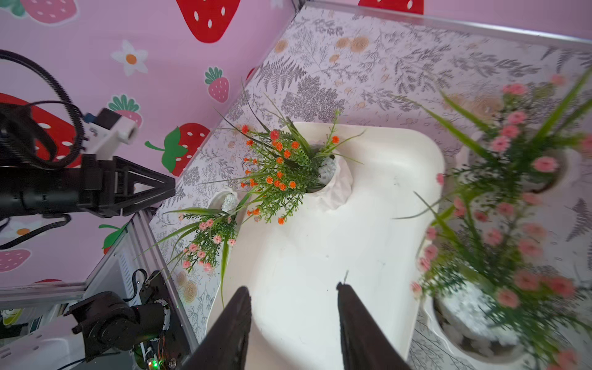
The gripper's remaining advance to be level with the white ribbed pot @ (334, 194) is 203 millimeters.
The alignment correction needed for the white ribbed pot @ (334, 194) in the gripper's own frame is 59 millimeters to the right and 64 millimeters down.
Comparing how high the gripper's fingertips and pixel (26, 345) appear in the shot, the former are higher.
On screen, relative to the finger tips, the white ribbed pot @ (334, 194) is higher.
